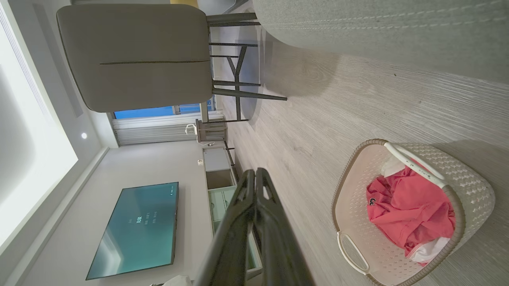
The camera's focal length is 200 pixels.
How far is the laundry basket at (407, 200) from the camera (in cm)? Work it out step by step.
Real size ≈ 31.2 cm
Edge pixels: (353, 267), (446, 153)
Size in pixels = √((446 - 353)² + (267 - 153)²) = 147 px
Distance from the camera = focal length · real size / size in pixels = 200 · 31.2 / 147 = 42.4 cm
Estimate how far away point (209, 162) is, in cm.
253.6
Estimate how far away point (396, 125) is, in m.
0.472
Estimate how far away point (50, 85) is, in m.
2.415
